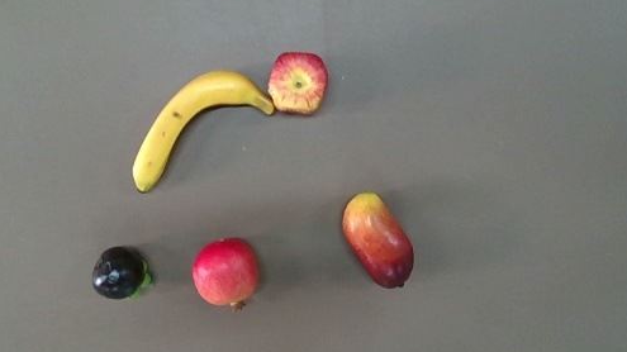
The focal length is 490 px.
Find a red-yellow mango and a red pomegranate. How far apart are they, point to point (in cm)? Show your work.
Red-yellow mango: pixel (378, 239), depth: about 56.3 cm
Red pomegranate: pixel (226, 271), depth: about 55.7 cm
Difference across the image: about 17.7 cm
Depth difference = 56.3 - 55.7 = 0.6 cm
Distance = sqrt(difference across the image^2 + depth difference^2) = sqrt(17.7^2 + 0.6^2) = 17.7 cm
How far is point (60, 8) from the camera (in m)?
0.56
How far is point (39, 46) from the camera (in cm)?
56.9
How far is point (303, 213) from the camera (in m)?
0.61
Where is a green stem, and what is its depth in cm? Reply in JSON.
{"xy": [146, 282], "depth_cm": 60.9}
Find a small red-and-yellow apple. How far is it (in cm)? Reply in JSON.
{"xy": [298, 82], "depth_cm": 51.7}
